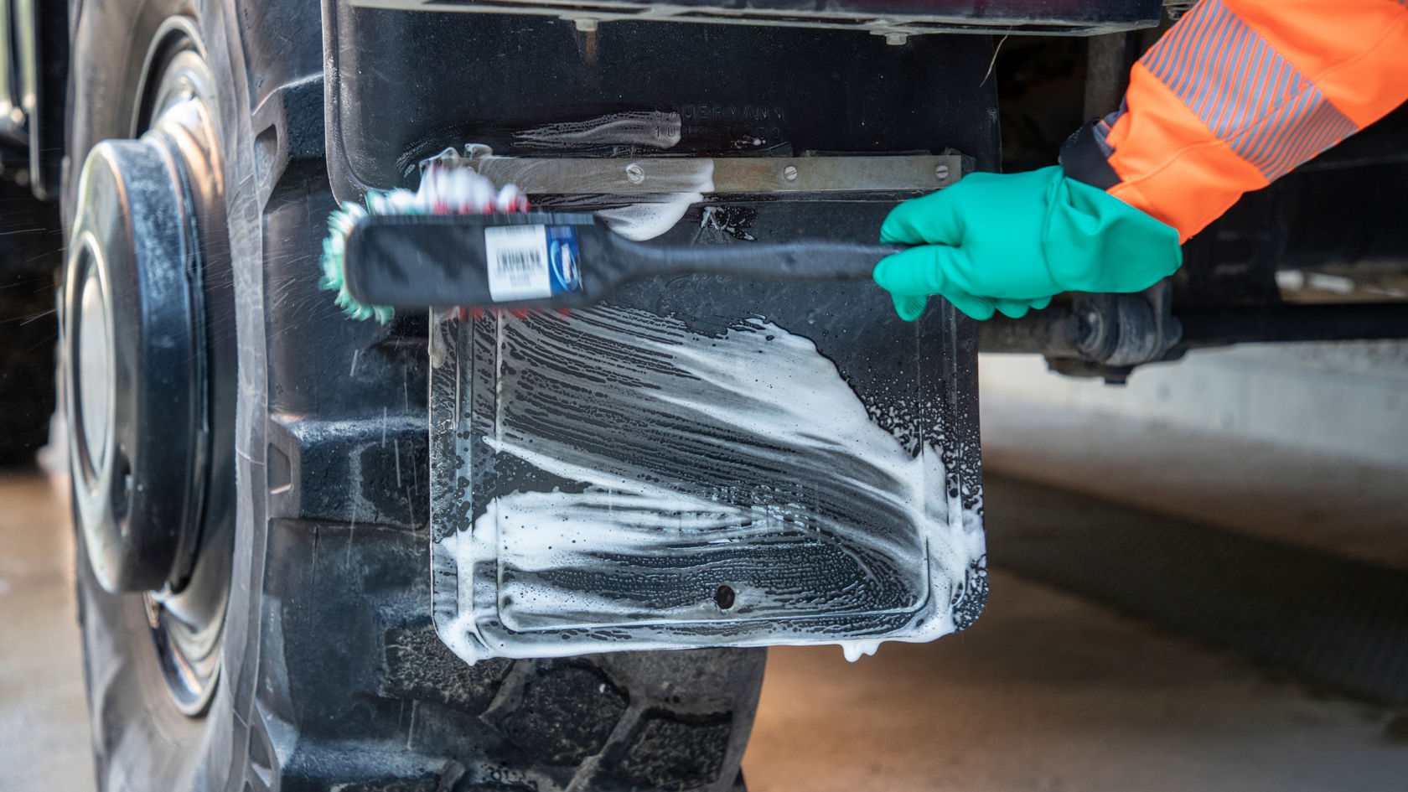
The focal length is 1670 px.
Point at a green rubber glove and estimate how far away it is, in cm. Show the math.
Location: (1021, 244)
Endpoints: (877, 264), (1176, 235)
Size in pixels = √((1176 − 877)² + (264 − 235)²) = 300 px
Real size ≈ 19.2 cm
Depth = focal length × real size ÷ size in pixels = 1670 × 19.2 ÷ 300 = 106.9 cm
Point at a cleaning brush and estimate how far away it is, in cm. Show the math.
Location: (528, 252)
Endpoints: (325, 248), (900, 248)
Size in pixels = 900 − 325 = 575 px
Real size ≈ 35.1 cm
Depth = focal length × real size ÷ size in pixels = 1670 × 35.1 ÷ 575 = 101.9 cm
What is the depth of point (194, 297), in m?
1.41
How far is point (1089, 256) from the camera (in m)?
1.05
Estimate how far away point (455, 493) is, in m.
1.10
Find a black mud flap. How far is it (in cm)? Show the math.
Location: (706, 471)
Endpoints: (431, 484), (976, 458)
Size in pixels = √((976 − 431)² + (484 − 458)²) = 546 px
Real size ≈ 37.0 cm
Depth = focal length × real size ÷ size in pixels = 1670 × 37.0 ÷ 546 = 113.2 cm
